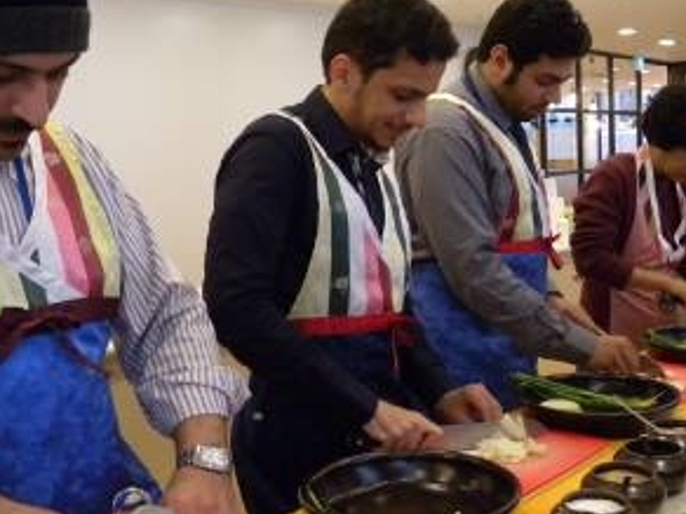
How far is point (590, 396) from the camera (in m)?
1.845
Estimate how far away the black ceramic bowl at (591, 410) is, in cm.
181.6
